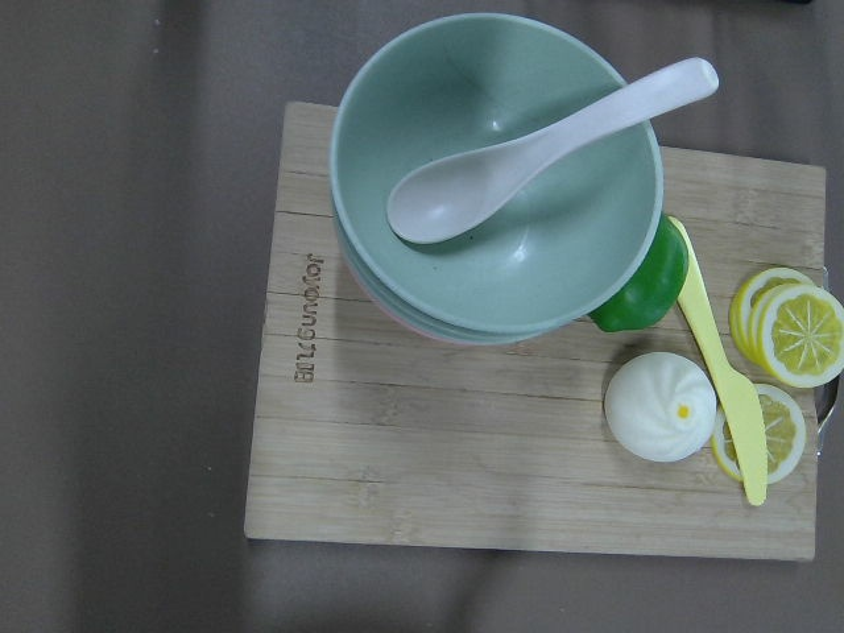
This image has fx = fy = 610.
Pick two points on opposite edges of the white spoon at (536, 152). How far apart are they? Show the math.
Physical size ≈ 14.9 cm
Edges: (390, 225), (710, 66)
Size in pixels = √((710 − 390)² + (225 − 66)²) = 357 px
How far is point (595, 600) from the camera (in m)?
0.351
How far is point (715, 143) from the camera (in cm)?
38.0
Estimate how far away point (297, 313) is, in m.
0.337
